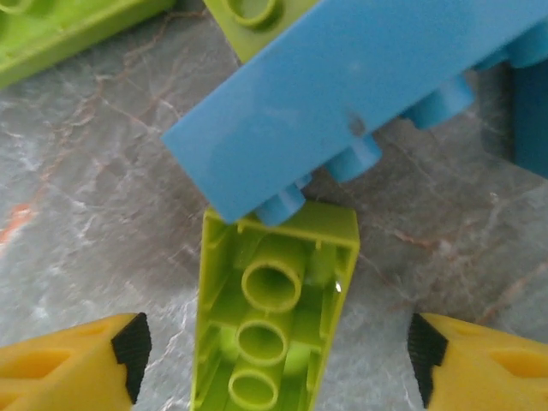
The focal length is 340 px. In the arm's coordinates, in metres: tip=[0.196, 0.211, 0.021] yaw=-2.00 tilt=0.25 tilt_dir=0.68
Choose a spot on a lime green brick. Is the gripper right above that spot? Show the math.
Lime green brick: at (275, 282)
Going straight down, the gripper lands at: (278, 328)
Gap right in the image ~ 0.001 m
Gap up in the image ~ 0.019 m
Image right, in the arm's axes = (cos(yaw), sin(yaw)) = (cos(-2.00), sin(-2.00)) = (-0.416, -0.909)
Image up, in the arm's axes = (-sin(yaw), cos(yaw)) = (0.909, -0.416)
Move = gap right * image right + gap up * image up = 0.001 * (-0.416, -0.909) + 0.019 * (0.909, -0.416) = (0.017, -0.009) m
Target = tip + move = (0.196, 0.211) + (0.017, -0.009) = (0.213, 0.202) m
Length of the move = sqrt(0.017**2 + (-0.009)**2) = 0.019 m
Lined up (within 0.02 m)? 0.019 < 0.02, so yes
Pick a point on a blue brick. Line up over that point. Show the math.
Blue brick: at (358, 64)
Going straight down, the gripper lands at: (278, 328)
Gap right in the image ~ 0.017 m
Gap up in the image ~ 0.067 m
Image right, in the arm's axes = (cos(yaw), sin(yaw)) = (cos(-2.00), sin(-2.00)) = (-0.416, -0.909)
Image up, in the arm's axes = (-sin(yaw), cos(yaw)) = (0.909, -0.416)
Move = gap right * image right + gap up * image up = 0.017 * (-0.416, -0.909) + 0.067 * (0.909, -0.416) = (0.054, -0.043) m
Target = tip + move = (0.196, 0.211) + (0.054, -0.043) = (0.250, 0.168) m
Length of the move = sqrt(0.054**2 + (-0.043)**2) = 0.069 m
Lined up before moving (within 0.02 m)? 0.069 >= 0.02, so no
